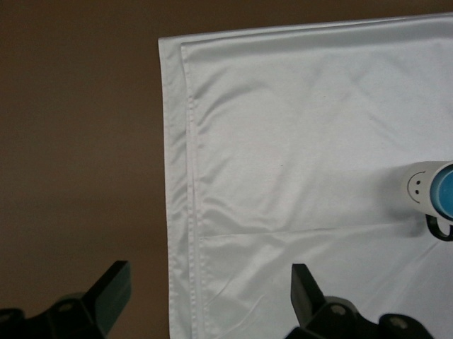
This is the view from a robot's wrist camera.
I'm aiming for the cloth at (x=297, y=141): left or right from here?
Right, as far as I can tell.
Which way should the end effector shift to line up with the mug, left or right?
The mug? right.
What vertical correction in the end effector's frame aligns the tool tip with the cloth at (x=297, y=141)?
It's 89 mm up in the gripper's frame.
